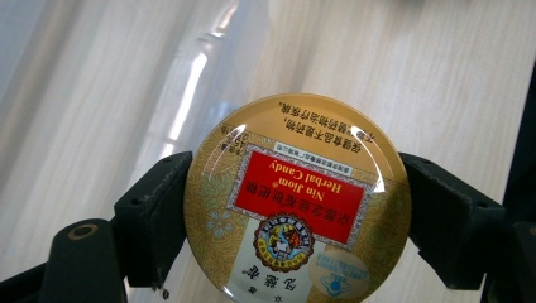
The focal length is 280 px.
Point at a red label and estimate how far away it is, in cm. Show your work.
Pixel: (282, 187)
Edges: (244, 178), (355, 216)
Apparent span = √((355 − 244)² + (216 − 178)²) = 117 px
Real span ≈ 3.4 cm
Distance = focal length × real span / apparent span = 280 × 3.4 / 117 = 8.1 cm
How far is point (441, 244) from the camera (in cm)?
7.5
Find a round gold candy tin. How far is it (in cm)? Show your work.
Pixel: (298, 201)
Edges: (185, 198), (408, 198)
Apparent span = 408 − 185 = 223 px
Real span ≈ 6.6 cm
Distance = focal length × real span / apparent span = 280 × 6.6 / 223 = 8.3 cm
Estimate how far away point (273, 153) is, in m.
0.081
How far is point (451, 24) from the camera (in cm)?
24.4
